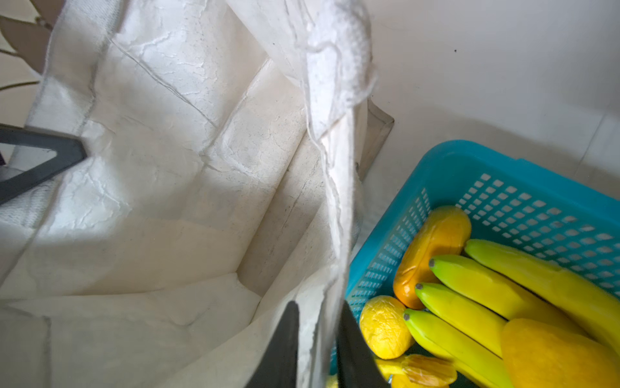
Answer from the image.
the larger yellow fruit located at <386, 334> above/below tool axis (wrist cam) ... 13 centimeters down.
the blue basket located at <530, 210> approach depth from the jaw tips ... 10 centimeters.
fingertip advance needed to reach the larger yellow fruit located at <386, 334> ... 7 centimeters.
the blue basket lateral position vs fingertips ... 19 centimeters right.
